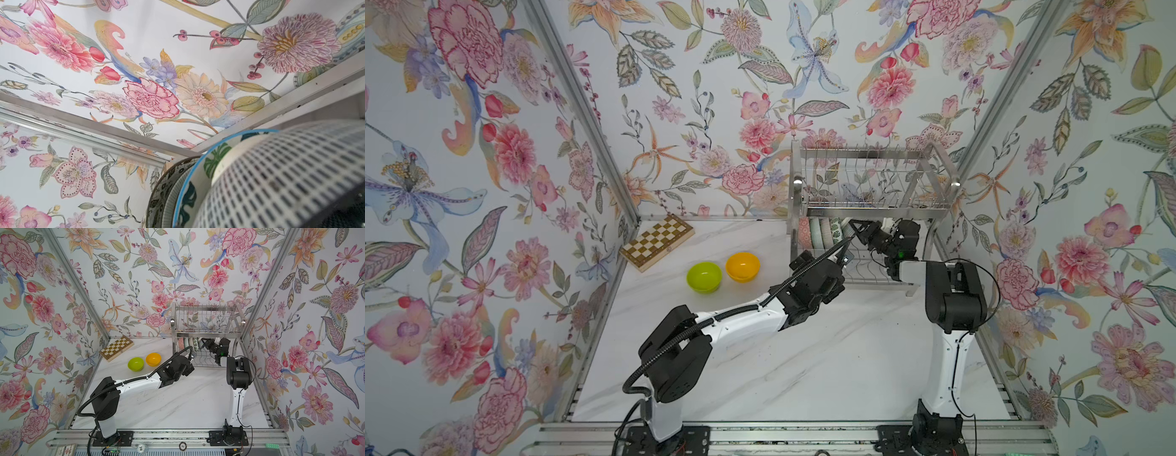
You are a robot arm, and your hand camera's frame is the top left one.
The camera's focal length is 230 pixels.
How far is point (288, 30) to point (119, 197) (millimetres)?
791
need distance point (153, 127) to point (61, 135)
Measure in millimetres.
411
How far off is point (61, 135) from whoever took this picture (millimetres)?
836
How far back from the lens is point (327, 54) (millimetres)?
257
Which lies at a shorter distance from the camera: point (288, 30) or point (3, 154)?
point (288, 30)
